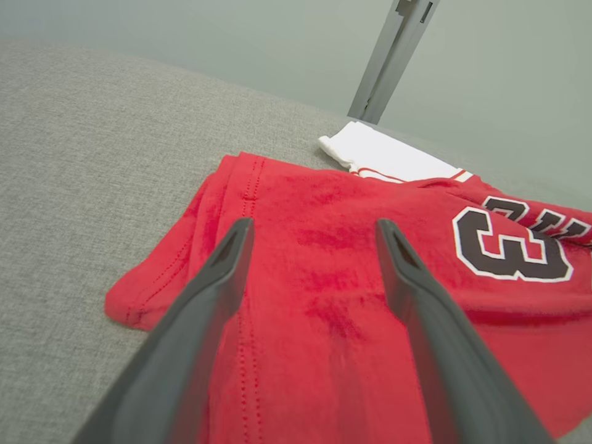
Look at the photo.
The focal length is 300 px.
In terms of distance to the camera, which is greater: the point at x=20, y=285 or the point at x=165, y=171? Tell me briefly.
Looks like the point at x=165, y=171.

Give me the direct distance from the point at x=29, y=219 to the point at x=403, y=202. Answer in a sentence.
It comes to 20.7 centimeters.

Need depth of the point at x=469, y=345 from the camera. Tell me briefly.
6.2 centimeters from the camera.

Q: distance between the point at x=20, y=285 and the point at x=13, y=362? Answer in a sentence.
That's roughly 3.4 centimeters.

